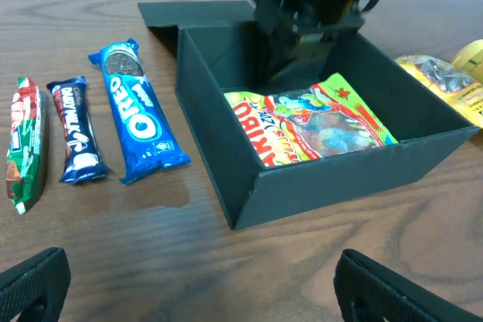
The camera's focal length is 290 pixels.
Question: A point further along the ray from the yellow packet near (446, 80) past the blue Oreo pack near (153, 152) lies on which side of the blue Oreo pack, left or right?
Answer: left

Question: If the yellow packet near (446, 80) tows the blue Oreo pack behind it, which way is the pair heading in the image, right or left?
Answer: right

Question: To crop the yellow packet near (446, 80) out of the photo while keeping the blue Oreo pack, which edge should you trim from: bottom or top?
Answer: top

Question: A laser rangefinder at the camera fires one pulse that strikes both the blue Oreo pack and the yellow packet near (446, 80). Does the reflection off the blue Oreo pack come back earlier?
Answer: yes

